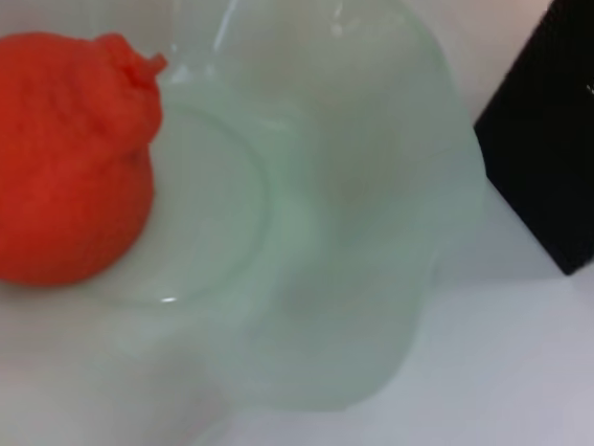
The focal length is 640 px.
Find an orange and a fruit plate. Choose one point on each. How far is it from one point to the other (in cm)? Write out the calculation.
Orange: at (44, 157), depth: about 18.7 cm
Fruit plate: at (437, 153), depth: about 21.9 cm
Offset across the image: about 12.3 cm
Depth offset = 21.9 - 18.7 = 3.2 cm
Straight-line distance = sqrt(offset across the image^2 + depth offset^2) = sqrt(12.3^2 + 3.2^2) = 12.7 cm
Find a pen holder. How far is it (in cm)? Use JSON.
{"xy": [562, 153], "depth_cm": 22.6}
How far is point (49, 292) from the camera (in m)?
0.222
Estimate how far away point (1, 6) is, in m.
0.241
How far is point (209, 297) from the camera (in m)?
0.229
